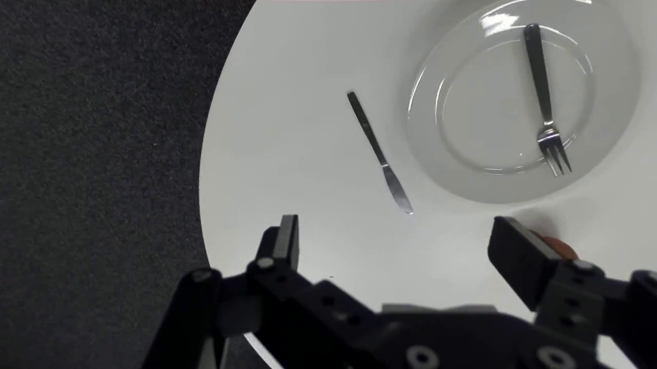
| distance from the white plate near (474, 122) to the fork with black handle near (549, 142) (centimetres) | 9.5 |
